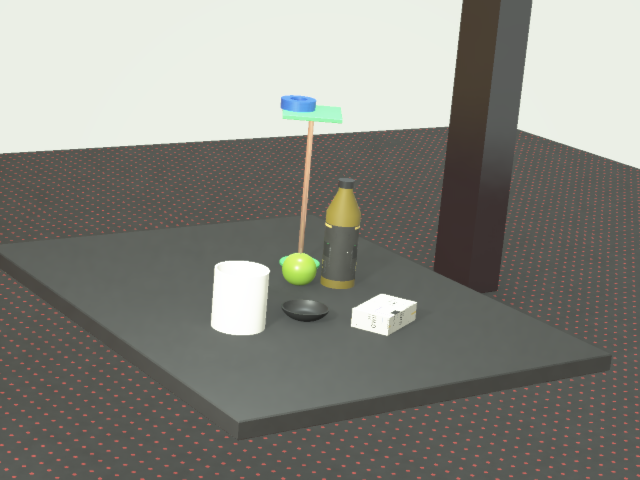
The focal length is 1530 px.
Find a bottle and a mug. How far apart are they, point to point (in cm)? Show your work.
Bottle: pixel (341, 238), depth ~ 276.3 cm
Mug: pixel (240, 297), depth ~ 249.0 cm
Offset across the image ~ 19.4 cm
Depth offset = 276.3 - 249.0 = 27.3 cm
Straight-line distance = sqrt(offset across the image**2 + depth offset**2) = sqrt(19.4**2 + 27.3**2) = 33.5 cm
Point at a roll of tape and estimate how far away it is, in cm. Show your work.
Position in the image: (298, 103)
Edge pixels: (281, 102), (315, 105)
Apparent size = sqrt((315 - 281)**2 + (105 - 102)**2) = 34 px
Physical size ~ 6.2 cm
Distance = focal length * physical size / apparent size = 1530 * 6.2 / 34 = 279.0 cm
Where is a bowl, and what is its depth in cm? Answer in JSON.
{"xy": [305, 309], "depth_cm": 264.1}
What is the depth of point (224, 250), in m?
2.965
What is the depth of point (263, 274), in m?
2.550
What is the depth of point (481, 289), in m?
5.782
